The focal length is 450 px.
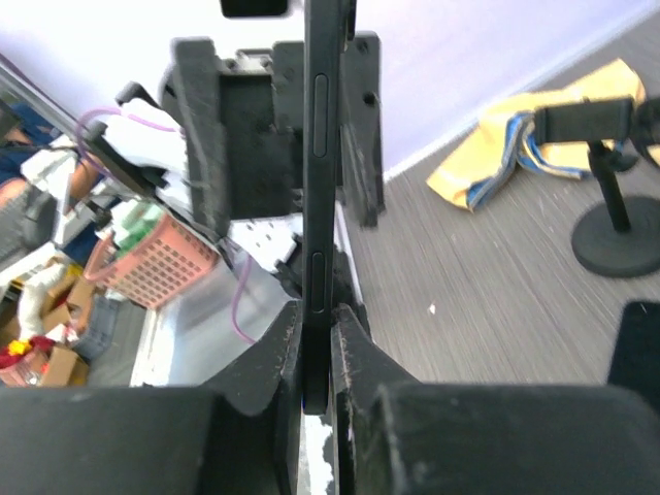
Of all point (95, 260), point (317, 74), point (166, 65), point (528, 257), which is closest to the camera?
point (317, 74)

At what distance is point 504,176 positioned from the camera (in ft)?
2.203

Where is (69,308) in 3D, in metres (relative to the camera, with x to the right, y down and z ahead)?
(-1.983, 0.468, 3.345)

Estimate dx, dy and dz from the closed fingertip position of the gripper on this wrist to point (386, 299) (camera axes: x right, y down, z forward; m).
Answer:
(0.092, 0.061, 0.543)

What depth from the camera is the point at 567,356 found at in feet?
1.597

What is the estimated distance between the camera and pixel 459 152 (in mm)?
764

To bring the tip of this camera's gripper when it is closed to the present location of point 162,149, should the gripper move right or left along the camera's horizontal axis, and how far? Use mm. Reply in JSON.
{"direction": "left", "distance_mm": 178}

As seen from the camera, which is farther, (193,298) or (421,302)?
(193,298)

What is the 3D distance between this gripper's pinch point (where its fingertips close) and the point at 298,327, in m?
0.032

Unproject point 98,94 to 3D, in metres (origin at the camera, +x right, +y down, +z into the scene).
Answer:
(-0.395, -0.261, 0.754)

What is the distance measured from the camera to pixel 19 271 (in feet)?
2.520

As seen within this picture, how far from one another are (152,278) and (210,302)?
6.79 inches

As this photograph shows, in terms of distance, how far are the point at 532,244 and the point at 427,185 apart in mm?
243

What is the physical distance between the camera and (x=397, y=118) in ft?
2.897

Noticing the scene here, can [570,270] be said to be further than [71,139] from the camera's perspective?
No

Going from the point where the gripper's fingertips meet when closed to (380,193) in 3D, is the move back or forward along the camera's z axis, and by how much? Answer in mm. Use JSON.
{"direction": "forward", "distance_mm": 53}

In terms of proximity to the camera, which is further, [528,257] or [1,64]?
[1,64]

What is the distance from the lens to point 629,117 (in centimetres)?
36.3

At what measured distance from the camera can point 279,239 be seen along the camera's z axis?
63.2 centimetres

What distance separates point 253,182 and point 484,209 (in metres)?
0.502

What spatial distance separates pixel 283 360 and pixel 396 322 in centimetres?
58.1

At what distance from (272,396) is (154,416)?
0.038 meters

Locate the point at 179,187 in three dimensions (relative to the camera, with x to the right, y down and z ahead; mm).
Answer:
(-195, -78, 577)

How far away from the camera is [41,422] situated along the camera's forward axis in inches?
1.26

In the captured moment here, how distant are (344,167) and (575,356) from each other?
15.41 inches

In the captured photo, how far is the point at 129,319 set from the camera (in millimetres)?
3109

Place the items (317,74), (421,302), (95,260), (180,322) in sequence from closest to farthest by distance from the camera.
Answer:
(317,74)
(421,302)
(180,322)
(95,260)
